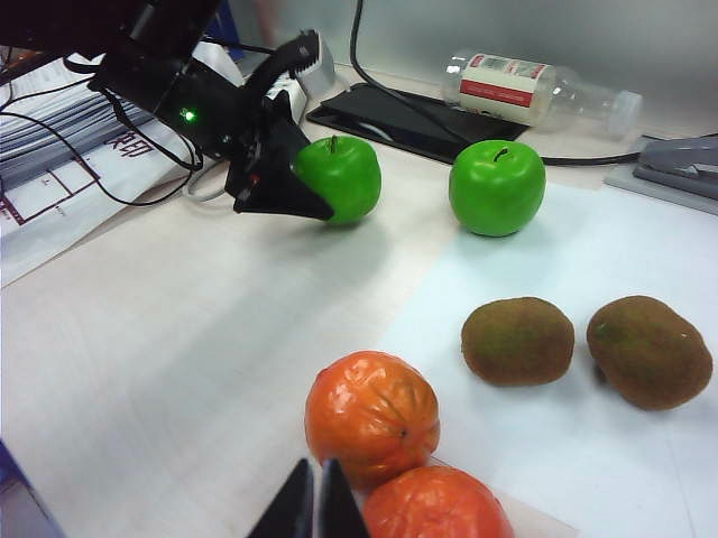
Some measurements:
**Question:** I'm aiming for the white sheet at (583, 447): left or right from here?
**Answer:** right

**Question:** Work out how far the white sheet at (583, 447) is from the camera's viewpoint. Answer in inches. Just the number.
**Answer:** 12.0

